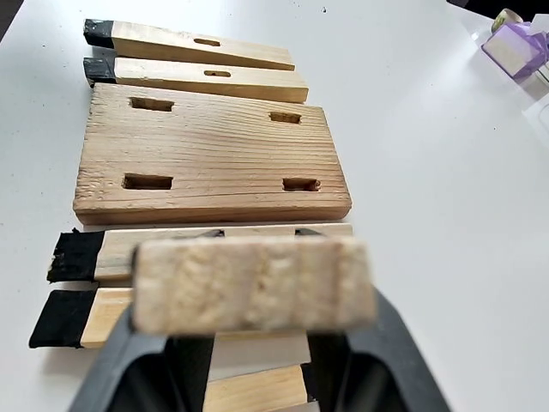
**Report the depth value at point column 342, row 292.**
55 millimetres

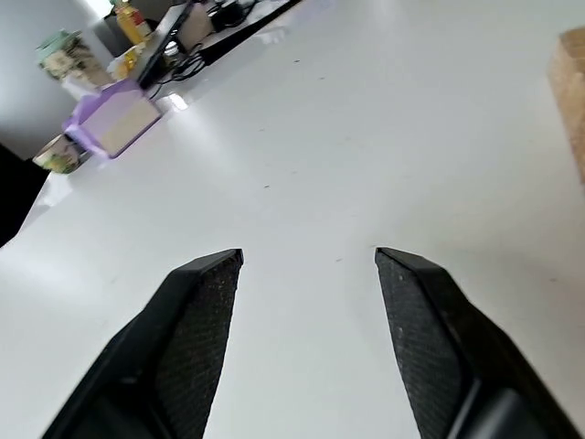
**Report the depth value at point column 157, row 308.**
61 millimetres

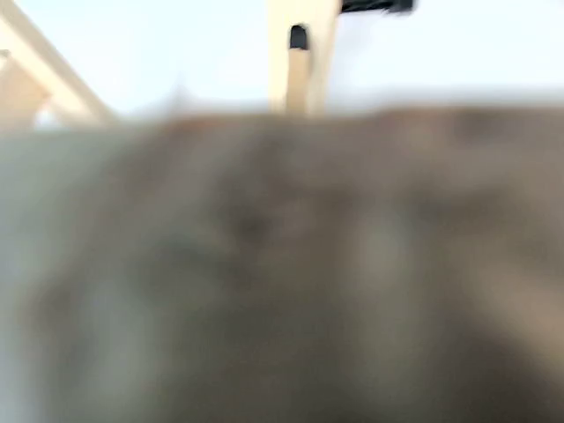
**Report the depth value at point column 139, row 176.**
66 millimetres

